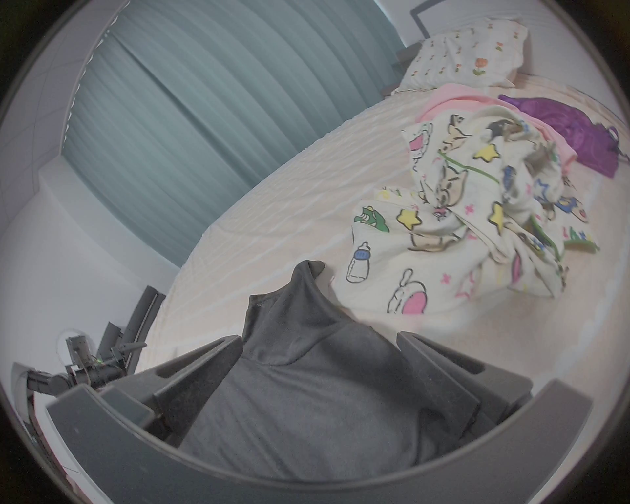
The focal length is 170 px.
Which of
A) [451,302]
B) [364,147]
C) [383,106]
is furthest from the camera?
[383,106]

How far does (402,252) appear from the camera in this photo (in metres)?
0.128

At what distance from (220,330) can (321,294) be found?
22.9 cm

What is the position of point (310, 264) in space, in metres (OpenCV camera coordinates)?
(-0.005, 0.015, 0.200)

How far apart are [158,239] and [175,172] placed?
1032mm

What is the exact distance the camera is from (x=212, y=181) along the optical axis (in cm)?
131.4

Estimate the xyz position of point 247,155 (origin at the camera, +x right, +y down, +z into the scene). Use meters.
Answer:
(-0.532, -0.773, 1.197)

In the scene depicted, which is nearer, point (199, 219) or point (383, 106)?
point (383, 106)

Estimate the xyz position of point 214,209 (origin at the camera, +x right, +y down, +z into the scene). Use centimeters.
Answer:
(-99.1, -42.8, 151.1)

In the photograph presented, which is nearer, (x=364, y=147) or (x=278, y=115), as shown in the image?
(x=364, y=147)

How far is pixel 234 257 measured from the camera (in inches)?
17.59

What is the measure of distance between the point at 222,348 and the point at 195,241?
2.214 metres

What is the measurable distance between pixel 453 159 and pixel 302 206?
1.003 feet

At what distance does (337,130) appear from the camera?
761 millimetres

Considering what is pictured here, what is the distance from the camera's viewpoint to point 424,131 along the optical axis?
163 millimetres

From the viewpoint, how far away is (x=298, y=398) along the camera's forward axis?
0.397 ft

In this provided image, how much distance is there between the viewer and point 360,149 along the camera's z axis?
40.9 centimetres

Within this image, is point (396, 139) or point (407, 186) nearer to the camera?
point (407, 186)

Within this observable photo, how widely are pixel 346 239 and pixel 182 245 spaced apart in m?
2.314

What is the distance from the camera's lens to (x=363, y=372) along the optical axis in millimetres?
111

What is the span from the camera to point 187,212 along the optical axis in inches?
59.30

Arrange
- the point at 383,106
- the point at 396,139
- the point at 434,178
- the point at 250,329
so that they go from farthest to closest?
the point at 383,106 > the point at 396,139 > the point at 250,329 > the point at 434,178

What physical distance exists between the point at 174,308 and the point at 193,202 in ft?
4.242
